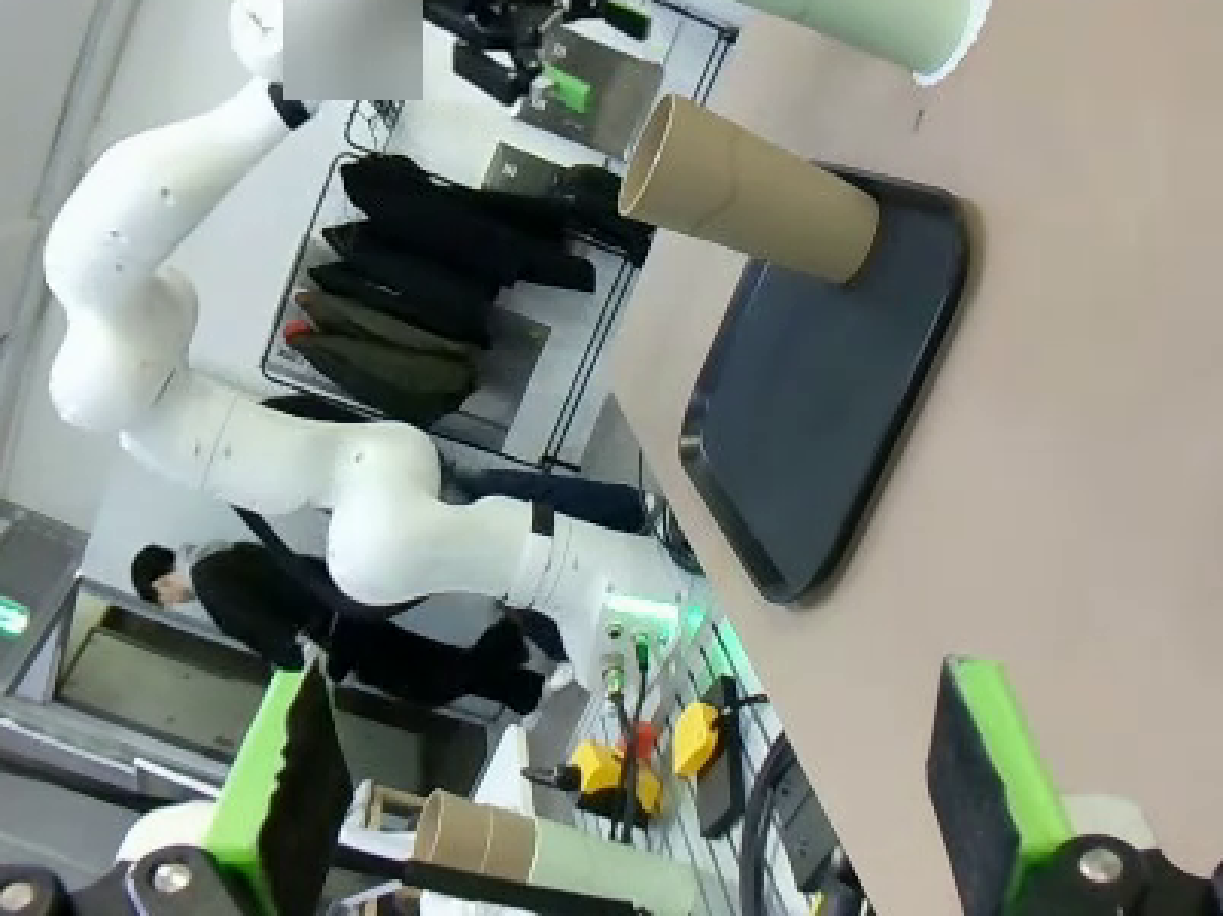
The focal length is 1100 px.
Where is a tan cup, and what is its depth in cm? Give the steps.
Position in the image: (707, 178)
Edges: (736, 248), (769, 143)
Span in the image = sqrt((769 - 736)^2 + (248 - 143)^2) = 110 px
Physical span: about 6.9 cm
Depth = focal length * physical span / span in the image = 1100 * 6.9 / 110 = 69.0 cm
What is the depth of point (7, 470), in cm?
455.0
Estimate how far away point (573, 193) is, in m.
4.275
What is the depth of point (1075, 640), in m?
0.396
